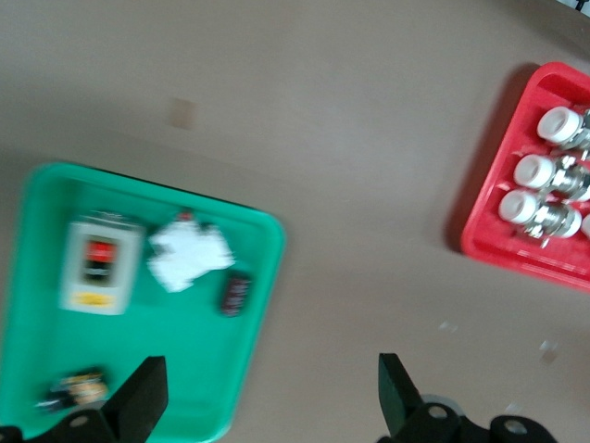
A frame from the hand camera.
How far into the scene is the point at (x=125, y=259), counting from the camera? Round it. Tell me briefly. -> I'd estimate 0.37m.
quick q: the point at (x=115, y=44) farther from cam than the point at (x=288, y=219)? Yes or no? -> No
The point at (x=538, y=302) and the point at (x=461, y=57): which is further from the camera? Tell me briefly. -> Looks like the point at (x=538, y=302).
